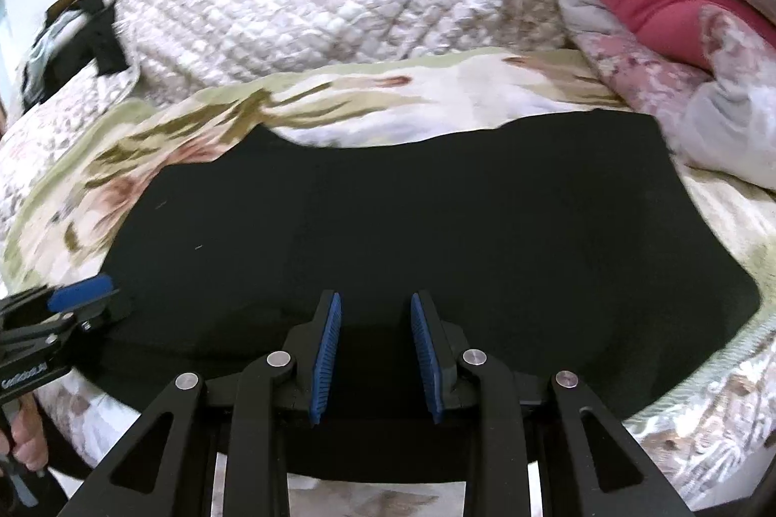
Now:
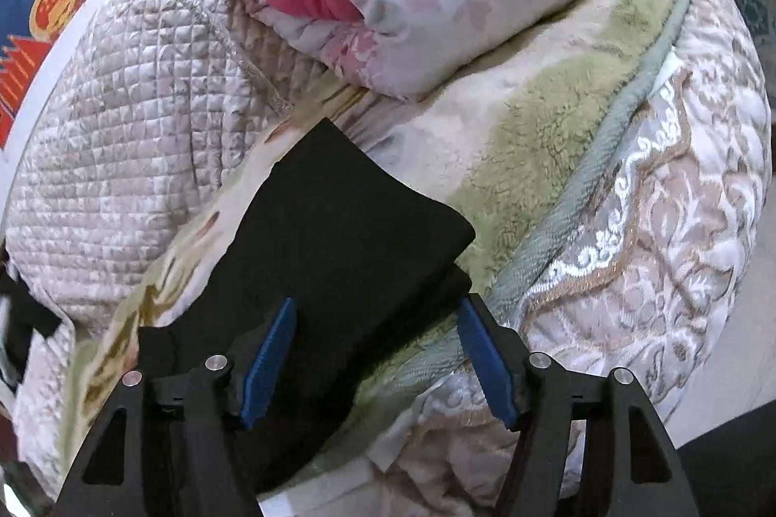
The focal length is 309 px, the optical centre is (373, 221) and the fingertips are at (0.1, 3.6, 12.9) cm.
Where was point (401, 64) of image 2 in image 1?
[709, 136]
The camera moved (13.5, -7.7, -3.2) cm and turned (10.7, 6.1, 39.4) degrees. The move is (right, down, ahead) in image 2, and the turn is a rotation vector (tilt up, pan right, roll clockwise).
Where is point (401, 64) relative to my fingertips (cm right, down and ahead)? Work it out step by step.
Same point in image 1: (709, 136)
Lens distortion: too large to triangulate
Depth ≈ 20.4 cm
Right of the camera ≈ 2.0 cm
Down from the camera ≈ -11.4 cm
From the fingertips = (right, down, depth) − fingertips = (2.0, -11.4, 20.4) − (0.1, 3.6, 12.9) = (1.9, -15.0, 7.5) cm
Between the fingers? no
